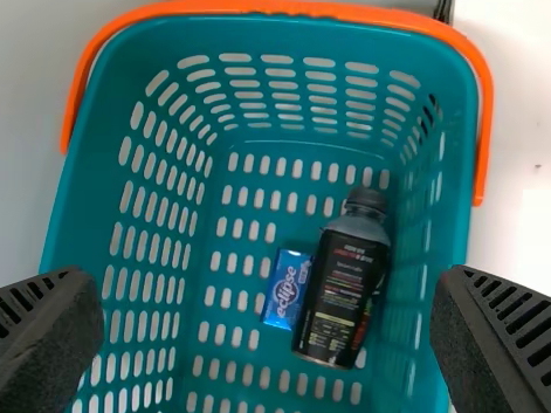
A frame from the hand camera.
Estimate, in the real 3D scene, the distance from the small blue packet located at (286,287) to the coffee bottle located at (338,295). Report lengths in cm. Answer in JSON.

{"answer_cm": 6.8}

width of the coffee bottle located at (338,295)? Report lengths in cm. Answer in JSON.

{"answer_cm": 6.8}

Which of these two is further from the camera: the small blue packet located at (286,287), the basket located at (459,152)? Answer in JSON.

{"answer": "small blue packet"}

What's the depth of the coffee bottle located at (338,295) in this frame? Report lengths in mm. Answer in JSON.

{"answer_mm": 398}

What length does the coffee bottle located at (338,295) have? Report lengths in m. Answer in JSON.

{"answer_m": 0.162}

